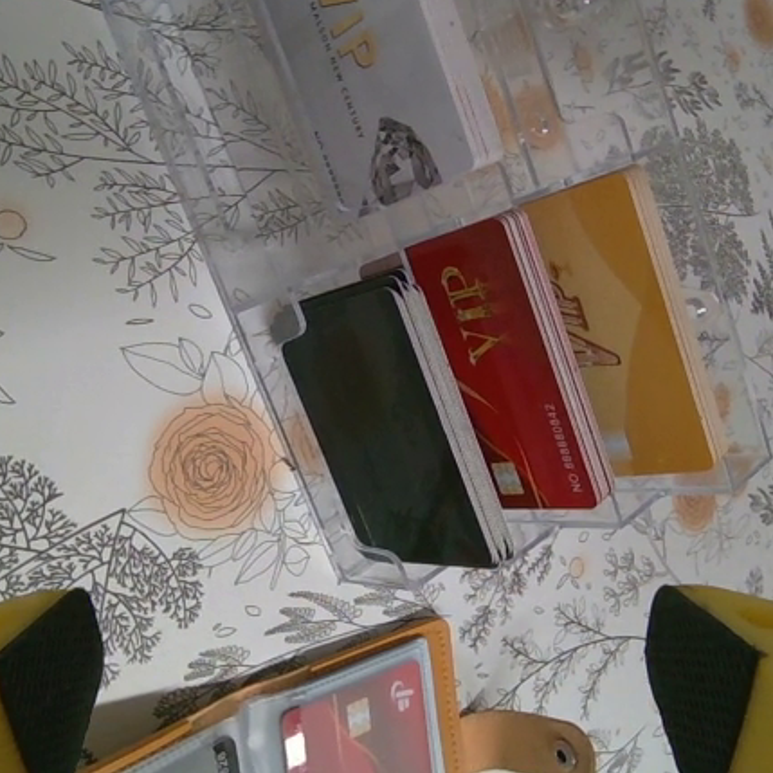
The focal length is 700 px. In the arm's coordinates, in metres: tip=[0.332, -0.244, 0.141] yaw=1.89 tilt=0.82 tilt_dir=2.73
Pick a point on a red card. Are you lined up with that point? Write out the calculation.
Red card: at (346, 730)
Where the gripper would land if lowered vertically: (111, 536)
Error right in the picture ≈ 0.072 m
Error up in the picture ≈ -0.065 m
Picture right, in the arm's axes = (cos(yaw), sin(yaw)) = (cos(1.89), sin(1.89)) = (-0.314, 0.949)
Picture up, in the arm's axes = (-sin(yaw), cos(yaw)) = (-0.949, -0.314)
Move = error right × picture right + error up × picture up = 0.072 × (-0.314, 0.949) + (-0.065) × (-0.949, -0.314) = (0.039, 0.089) m
Target = tip + move = (0.332, -0.244) + (0.039, 0.089) = (0.371, -0.155) m
Length of the move = √(0.039² + 0.089²) = 0.097 m
Lined up (within 0.02 m)? 0.097 ≥ 0.02, so no
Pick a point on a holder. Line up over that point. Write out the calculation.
Holder: at (436, 689)
Where the gripper would land if lowered vertically: (111, 536)
Error right in the picture ≈ 0.111 m
Error up in the picture ≈ -0.061 m
Picture right, in the arm's axes = (cos(yaw), sin(yaw)) = (cos(1.89), sin(1.89)) = (-0.314, 0.949)
Picture up, in the arm's axes = (-sin(yaw), cos(yaw)) = (-0.949, -0.314)
Move = error right × picture right + error up × picture up = 0.111 × (-0.314, 0.949) + (-0.061) × (-0.949, -0.314) = (0.023, 0.124) m
Target = tip + move = (0.332, -0.244) + (0.023, 0.124) = (0.355, -0.120) m
Length of the move = √(0.023² + 0.124²) = 0.126 m
Lined up already (within 0.02 m)? 0.126 ≥ 0.02, so no
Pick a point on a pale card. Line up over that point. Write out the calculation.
Pale card: at (364, 56)
Where the gripper would land if lowered vertically: (111, 536)
Error right in the picture ≈ 0.044 m
Error up in the picture ≈ 0.127 m
Picture right, in the arm's axes = (cos(yaw), sin(yaw)) = (cos(1.89), sin(1.89)) = (-0.314, 0.949)
Picture up, in the arm's axes = (-sin(yaw), cos(yaw)) = (-0.949, -0.314)
Move = error right × picture right + error up × picture up = 0.044 × (-0.314, 0.949) + 0.127 × (-0.949, -0.314) = (-0.134, 0.002) m
Target = tip + move = (0.332, -0.244) + (-0.134, 0.002) = (0.198, -0.242) m
Length of the move = √((-0.134)² + 0.002²) = 0.134 m
Lined up already (within 0.02 m)? 0.134 ≥ 0.02, so no
